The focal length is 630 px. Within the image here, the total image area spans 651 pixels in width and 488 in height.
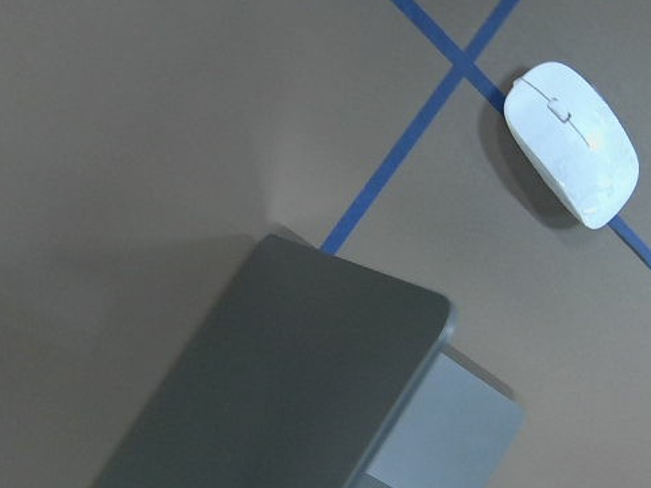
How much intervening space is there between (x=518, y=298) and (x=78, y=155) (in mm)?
275

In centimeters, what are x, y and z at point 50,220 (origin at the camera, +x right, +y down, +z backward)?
(-13.1, -1.1, -29.3)

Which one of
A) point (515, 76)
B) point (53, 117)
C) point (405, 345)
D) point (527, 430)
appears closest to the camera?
point (405, 345)

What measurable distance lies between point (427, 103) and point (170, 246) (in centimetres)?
16.8

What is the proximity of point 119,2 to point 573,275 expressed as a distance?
320 mm

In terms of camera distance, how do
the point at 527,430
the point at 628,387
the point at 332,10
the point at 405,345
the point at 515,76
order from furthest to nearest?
1. the point at 628,387
2. the point at 527,430
3. the point at 515,76
4. the point at 332,10
5. the point at 405,345

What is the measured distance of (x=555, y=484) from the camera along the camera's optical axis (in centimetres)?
43.5

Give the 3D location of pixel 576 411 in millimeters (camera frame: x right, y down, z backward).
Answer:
(168, 113, -433)

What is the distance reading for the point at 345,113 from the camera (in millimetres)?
345

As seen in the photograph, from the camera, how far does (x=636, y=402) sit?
0.451 meters

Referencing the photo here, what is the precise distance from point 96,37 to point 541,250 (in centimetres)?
29.0

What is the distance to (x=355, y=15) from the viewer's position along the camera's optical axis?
0.339 metres

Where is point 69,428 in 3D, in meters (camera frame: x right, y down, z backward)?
(-0.128, 0.092, -0.311)

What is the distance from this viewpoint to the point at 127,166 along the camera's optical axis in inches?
11.93

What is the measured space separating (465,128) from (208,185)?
0.521ft

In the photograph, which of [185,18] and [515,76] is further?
[515,76]

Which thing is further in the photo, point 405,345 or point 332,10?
point 332,10

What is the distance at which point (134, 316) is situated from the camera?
315 mm

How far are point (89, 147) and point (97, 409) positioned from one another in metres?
0.132

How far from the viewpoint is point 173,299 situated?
322 mm

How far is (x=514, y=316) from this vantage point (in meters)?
0.404

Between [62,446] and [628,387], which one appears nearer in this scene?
[62,446]

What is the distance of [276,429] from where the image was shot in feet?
0.712
